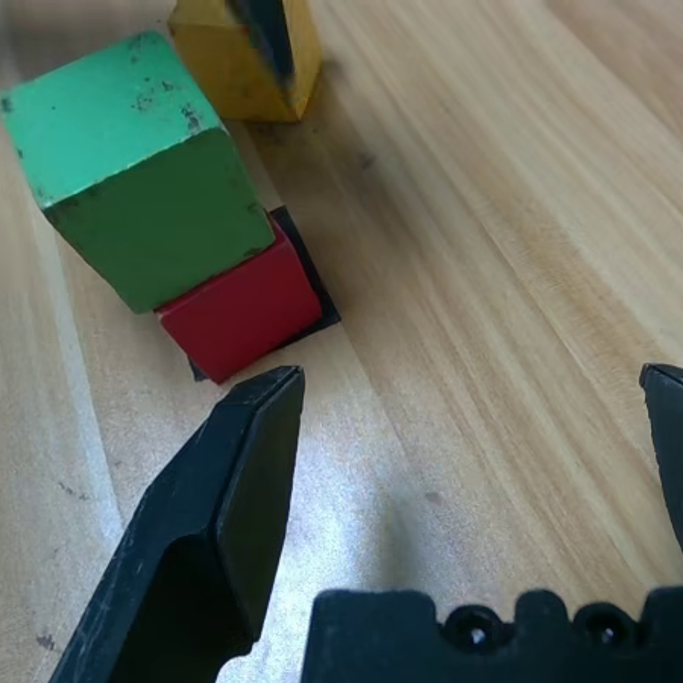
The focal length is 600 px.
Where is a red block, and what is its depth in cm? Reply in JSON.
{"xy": [246, 310], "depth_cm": 17.0}
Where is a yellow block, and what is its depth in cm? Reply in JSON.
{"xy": [260, 82], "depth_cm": 22.5}
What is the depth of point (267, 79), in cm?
22.3
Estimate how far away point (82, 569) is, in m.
0.159
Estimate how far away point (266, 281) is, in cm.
16.6
